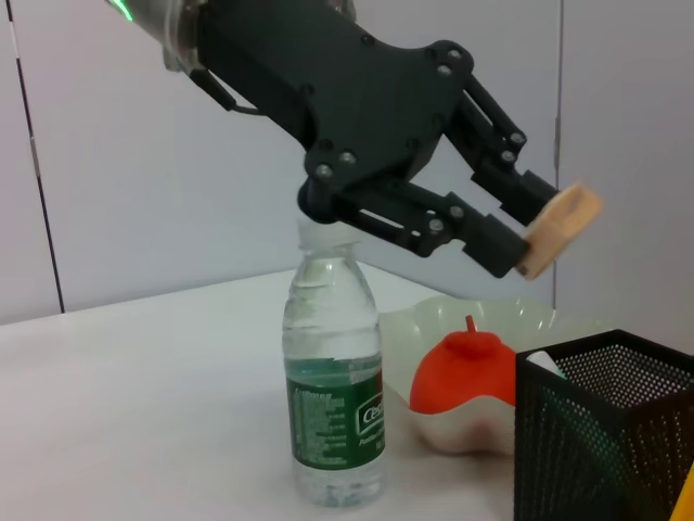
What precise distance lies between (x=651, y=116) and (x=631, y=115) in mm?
18

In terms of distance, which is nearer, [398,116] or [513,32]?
[398,116]

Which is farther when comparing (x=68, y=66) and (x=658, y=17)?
(x=68, y=66)

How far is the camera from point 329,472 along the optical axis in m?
0.39

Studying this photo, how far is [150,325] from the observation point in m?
0.75

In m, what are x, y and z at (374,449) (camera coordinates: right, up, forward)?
(0.012, -0.113, 0.395)

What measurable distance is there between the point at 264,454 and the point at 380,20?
0.57 meters

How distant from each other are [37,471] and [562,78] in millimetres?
523

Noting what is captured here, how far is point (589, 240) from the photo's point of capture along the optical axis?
1.926 feet

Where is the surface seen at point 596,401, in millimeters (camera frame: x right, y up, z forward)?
(105, -60, 288)

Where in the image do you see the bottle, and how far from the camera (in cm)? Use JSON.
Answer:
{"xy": [334, 403], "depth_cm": 37.8}

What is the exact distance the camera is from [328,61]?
258 millimetres

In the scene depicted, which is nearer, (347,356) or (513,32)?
(347,356)

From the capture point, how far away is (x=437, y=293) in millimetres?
807

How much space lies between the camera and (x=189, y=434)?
1.638ft

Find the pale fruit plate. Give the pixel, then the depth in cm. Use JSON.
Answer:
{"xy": [434, 424], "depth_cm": 41.3}

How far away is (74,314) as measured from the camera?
0.80 meters

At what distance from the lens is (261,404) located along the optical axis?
21.37 inches

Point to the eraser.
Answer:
[561,223]

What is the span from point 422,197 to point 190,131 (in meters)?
0.66
